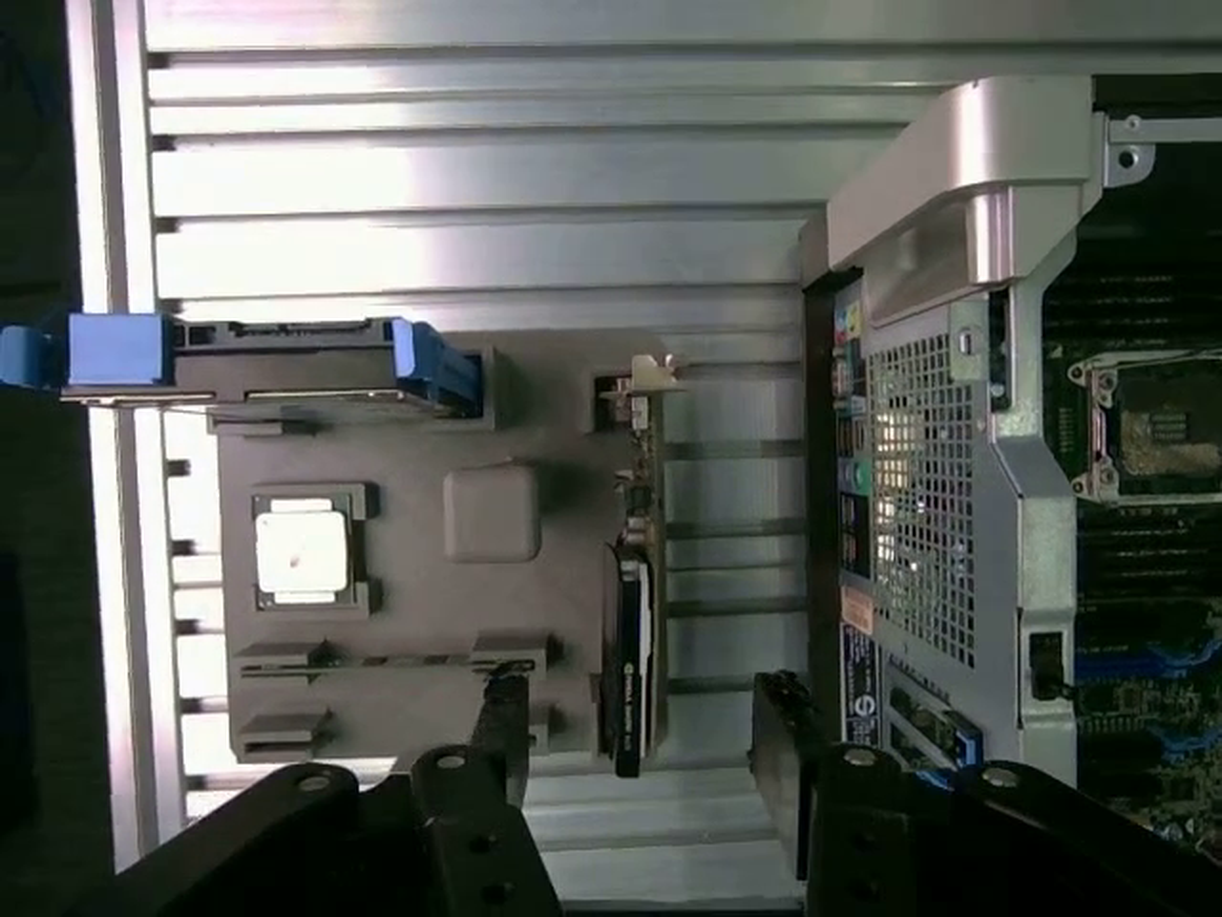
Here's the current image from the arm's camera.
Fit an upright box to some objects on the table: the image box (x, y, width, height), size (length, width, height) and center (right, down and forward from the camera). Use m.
- silver computer case: [802, 76, 307, 707], [0.231, 0.047, 0.167], [0.120, 0.008, 0.295] m

